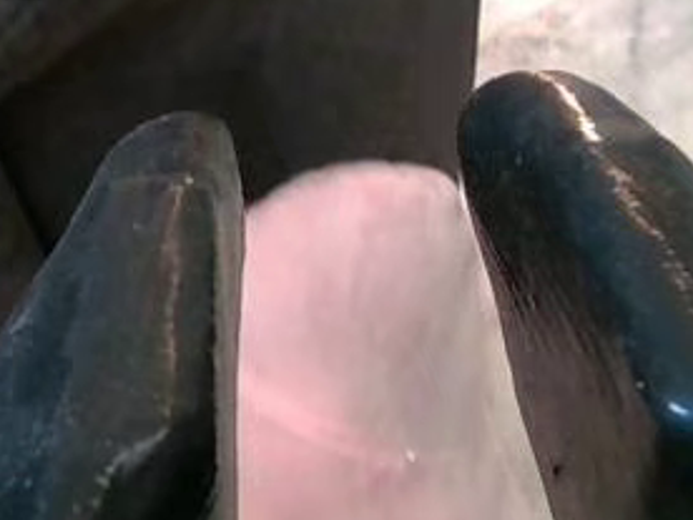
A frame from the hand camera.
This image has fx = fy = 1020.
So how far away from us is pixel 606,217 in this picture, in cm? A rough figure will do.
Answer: The depth is 7 cm.
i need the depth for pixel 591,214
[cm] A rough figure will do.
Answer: 7 cm or so.
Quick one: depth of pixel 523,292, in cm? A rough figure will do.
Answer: About 9 cm.
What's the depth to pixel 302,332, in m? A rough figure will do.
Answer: It's roughly 0.38 m from the lens.
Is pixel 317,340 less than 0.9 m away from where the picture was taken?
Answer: Yes.
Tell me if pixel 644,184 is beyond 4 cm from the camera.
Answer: Yes.
